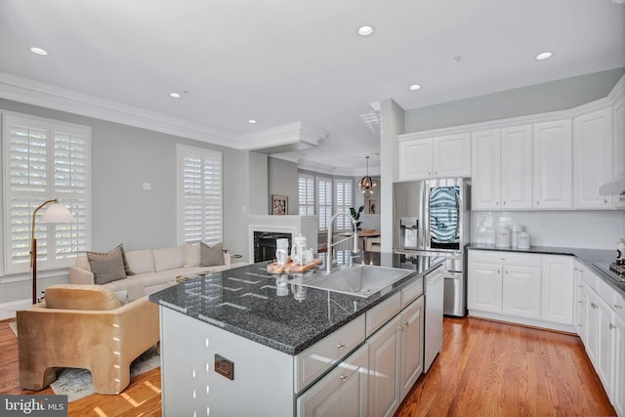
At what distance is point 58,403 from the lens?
198cm

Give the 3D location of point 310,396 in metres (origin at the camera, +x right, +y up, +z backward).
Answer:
(-0.01, -0.69, -1.09)

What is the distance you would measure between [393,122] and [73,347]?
4.13 meters

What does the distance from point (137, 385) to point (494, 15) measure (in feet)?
13.2

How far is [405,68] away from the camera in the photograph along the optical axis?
10.6 ft

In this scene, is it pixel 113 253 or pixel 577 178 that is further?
pixel 113 253

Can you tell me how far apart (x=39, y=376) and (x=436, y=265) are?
318cm

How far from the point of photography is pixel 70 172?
397 cm

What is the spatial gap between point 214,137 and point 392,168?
11.5 ft

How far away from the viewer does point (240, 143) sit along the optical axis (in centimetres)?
630

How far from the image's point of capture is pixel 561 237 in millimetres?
3639

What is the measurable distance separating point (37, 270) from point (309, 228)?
4.09m

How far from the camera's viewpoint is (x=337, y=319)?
1.24 m

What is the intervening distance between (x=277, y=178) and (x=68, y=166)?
4298 millimetres

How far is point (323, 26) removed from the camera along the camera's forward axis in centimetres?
252

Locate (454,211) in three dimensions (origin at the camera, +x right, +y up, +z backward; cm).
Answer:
(179, -4, -376)

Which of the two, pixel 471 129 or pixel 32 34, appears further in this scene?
pixel 471 129

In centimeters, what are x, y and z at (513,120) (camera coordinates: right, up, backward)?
(243, 106, -361)

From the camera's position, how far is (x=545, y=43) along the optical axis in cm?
276

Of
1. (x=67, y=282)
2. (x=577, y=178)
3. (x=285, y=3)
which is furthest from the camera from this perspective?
(x=67, y=282)

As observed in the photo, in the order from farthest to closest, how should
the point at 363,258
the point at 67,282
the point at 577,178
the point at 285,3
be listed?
the point at 67,282
the point at 577,178
the point at 363,258
the point at 285,3

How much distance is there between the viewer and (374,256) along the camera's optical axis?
9.17ft
